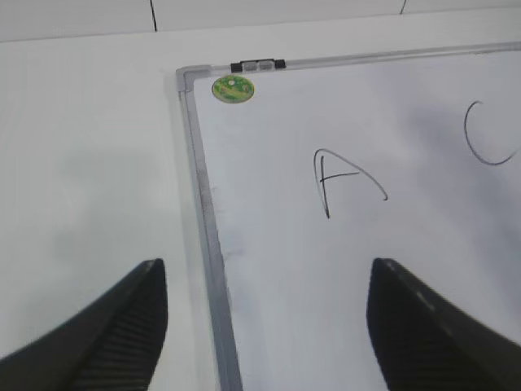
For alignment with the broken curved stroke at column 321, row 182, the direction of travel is right.
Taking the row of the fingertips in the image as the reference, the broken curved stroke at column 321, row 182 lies above it.
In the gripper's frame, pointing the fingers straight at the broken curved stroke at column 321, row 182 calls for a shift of 62 mm to the right and 84 mm down.
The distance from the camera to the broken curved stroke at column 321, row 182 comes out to 444 mm.
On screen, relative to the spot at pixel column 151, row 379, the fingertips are higher.
